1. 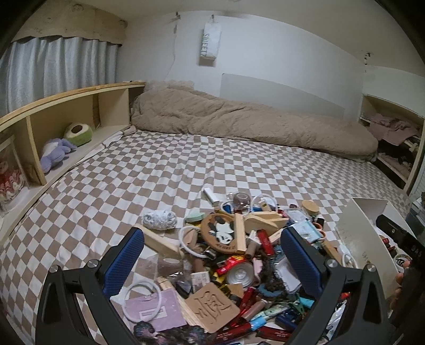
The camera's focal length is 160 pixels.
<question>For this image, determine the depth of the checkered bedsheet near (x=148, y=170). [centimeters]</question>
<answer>56.5 centimetres</answer>
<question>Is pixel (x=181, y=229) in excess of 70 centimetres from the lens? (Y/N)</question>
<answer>N</answer>
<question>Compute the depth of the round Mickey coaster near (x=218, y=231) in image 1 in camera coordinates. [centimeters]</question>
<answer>31.0 centimetres</answer>
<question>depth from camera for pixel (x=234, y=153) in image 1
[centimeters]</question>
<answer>75.1 centimetres</answer>
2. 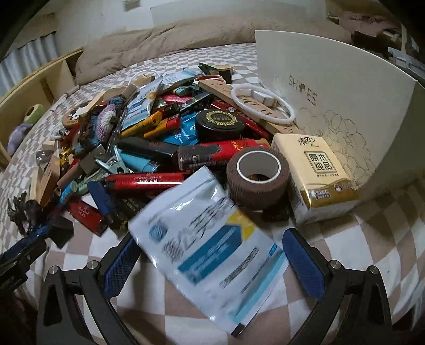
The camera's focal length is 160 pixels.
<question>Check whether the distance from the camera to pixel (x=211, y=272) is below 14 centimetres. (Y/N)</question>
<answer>Y</answer>
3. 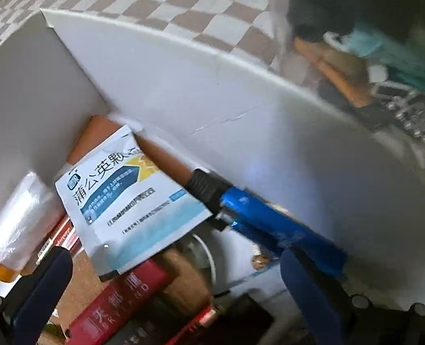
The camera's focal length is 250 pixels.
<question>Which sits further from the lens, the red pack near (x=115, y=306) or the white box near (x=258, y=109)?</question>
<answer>the red pack</answer>
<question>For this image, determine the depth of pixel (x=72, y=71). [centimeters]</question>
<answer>14.5 centimetres</answer>
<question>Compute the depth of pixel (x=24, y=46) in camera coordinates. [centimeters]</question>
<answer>10.4 centimetres</answer>
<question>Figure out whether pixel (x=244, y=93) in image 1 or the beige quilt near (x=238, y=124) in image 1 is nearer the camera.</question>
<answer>the beige quilt near (x=238, y=124) in image 1</answer>
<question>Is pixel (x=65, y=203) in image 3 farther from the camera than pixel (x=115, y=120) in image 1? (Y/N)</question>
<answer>N</answer>
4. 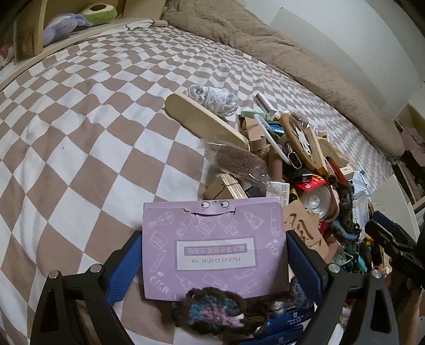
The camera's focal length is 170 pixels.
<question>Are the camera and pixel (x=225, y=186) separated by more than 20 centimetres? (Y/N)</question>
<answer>N</answer>
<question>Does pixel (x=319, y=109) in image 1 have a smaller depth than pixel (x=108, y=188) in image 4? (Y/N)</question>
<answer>N</answer>
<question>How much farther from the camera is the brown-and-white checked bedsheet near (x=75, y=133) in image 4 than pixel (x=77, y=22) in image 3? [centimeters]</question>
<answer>4.6 centimetres</answer>
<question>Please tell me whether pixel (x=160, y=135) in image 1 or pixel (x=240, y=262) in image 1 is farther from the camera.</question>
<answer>pixel (x=160, y=135) in image 1</answer>
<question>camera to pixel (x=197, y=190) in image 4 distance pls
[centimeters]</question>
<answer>16.9 centimetres</answer>
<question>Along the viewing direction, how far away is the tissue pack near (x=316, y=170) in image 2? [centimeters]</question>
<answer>9.9 centimetres</answer>
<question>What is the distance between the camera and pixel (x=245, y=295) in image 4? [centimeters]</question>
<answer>8.1 centimetres</answer>
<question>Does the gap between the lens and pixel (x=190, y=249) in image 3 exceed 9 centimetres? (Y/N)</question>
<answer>Y</answer>
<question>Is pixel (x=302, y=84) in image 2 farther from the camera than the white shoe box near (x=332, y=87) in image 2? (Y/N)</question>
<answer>Y</answer>
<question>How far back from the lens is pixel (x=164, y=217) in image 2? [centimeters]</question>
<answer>9.6 centimetres</answer>
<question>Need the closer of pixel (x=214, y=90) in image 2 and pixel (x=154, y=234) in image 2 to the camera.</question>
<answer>pixel (x=154, y=234) in image 2</answer>
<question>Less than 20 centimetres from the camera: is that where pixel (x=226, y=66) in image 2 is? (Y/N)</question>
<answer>N</answer>
